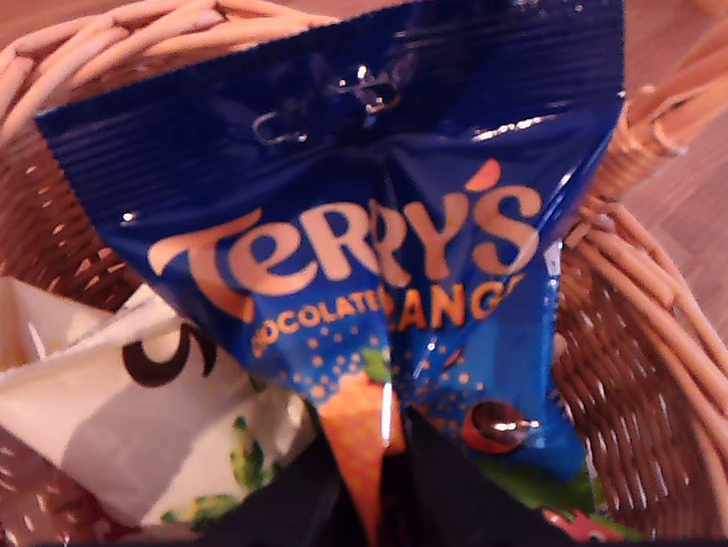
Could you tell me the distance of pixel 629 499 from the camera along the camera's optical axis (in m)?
0.173

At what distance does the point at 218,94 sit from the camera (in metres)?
0.102

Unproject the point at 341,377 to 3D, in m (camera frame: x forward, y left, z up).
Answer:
(0.100, 0.004, -0.017)

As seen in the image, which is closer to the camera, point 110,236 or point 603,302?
point 110,236

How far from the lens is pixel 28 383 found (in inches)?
4.67

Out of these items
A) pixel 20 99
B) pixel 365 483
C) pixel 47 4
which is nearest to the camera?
pixel 365 483

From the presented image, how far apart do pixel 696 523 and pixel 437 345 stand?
85mm

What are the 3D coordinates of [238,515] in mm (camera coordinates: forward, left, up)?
(85, 18, -34)

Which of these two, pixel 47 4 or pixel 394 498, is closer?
pixel 394 498

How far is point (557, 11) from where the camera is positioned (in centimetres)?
10.0

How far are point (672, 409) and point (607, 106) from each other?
88mm

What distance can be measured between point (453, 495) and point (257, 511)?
0.095 ft

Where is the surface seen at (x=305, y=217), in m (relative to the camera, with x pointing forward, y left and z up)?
(0.107, 0.010, 0.010)

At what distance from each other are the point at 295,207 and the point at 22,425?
71mm

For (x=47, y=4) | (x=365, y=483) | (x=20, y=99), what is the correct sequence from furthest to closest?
1. (x=47, y=4)
2. (x=20, y=99)
3. (x=365, y=483)

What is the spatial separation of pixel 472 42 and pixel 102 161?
0.066m

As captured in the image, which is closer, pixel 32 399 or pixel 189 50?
pixel 32 399

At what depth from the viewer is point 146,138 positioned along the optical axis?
0.104 meters

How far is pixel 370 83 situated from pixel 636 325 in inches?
4.02

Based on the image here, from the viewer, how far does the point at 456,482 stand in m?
0.094

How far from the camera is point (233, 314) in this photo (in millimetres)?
106

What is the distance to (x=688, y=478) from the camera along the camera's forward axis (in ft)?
0.491

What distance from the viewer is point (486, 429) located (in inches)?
5.22
